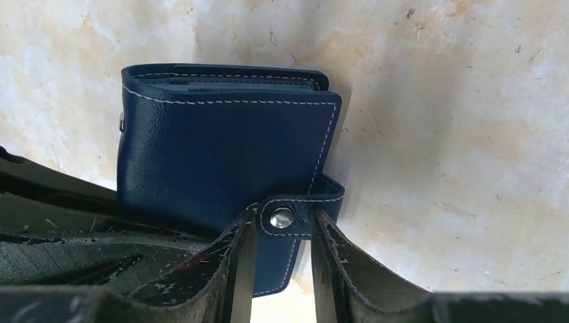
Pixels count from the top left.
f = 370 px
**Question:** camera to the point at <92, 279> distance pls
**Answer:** approximately 12.1 cm

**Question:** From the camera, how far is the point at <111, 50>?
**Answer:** approximately 19.8 cm

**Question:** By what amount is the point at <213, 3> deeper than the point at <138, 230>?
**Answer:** approximately 3.2 cm

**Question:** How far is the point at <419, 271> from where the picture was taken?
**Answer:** approximately 15.4 cm

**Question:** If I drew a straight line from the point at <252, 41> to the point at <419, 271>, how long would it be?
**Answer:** approximately 11.9 cm

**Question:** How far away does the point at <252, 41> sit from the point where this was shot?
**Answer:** approximately 15.6 cm

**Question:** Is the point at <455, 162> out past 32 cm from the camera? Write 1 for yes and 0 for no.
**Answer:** 0

